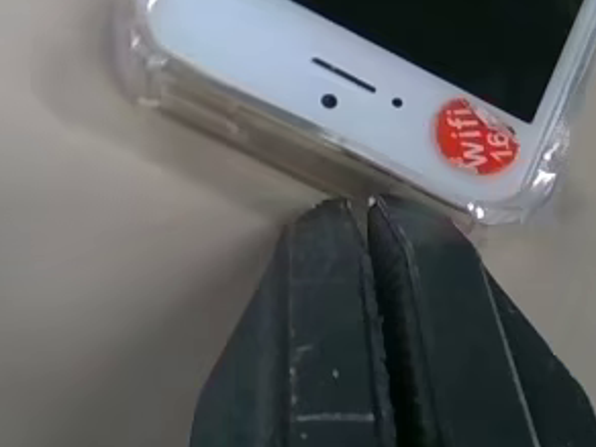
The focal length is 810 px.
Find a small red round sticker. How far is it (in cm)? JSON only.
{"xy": [476, 141], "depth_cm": 10.5}
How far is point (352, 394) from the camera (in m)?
0.062
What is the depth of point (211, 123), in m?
0.103
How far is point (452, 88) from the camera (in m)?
0.107
